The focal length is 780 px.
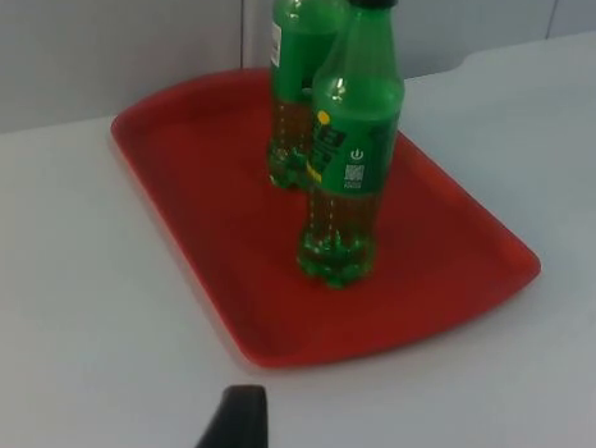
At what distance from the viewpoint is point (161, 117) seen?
75.8 centimetres

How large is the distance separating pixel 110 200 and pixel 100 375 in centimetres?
19.4

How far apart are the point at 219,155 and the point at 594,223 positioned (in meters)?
0.337

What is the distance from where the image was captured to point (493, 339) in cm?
57.8

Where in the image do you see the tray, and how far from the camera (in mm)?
(198, 183), 693 mm

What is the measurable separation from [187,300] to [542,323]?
0.265 meters

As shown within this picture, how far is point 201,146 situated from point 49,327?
253 millimetres

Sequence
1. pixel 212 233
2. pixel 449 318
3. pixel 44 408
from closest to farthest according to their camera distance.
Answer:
pixel 44 408, pixel 449 318, pixel 212 233

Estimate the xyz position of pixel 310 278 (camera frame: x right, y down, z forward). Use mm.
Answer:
(9, 42, 608)

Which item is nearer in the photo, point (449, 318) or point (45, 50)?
point (449, 318)

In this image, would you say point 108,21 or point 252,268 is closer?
point 252,268

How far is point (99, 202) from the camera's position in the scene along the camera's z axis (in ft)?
2.189

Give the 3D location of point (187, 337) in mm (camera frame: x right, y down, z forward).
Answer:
(-79, 81, 556)

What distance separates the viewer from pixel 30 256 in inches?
23.96

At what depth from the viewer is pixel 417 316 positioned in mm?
583

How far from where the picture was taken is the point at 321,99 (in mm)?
512

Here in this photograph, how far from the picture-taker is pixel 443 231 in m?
0.666

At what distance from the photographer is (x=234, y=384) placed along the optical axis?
0.528m
